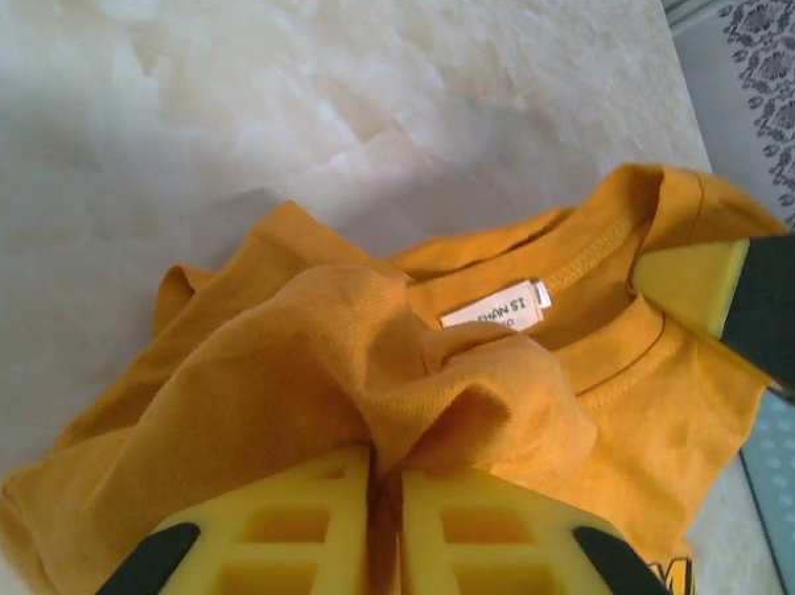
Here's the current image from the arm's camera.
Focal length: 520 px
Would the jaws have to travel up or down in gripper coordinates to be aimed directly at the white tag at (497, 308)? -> Go down.
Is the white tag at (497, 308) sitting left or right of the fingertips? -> My answer: right.
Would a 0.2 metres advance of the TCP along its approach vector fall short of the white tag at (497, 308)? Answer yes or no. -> No.
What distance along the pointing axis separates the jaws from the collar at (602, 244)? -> 119 millimetres along the approach axis.
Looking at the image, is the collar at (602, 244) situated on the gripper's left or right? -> Hmm, right.
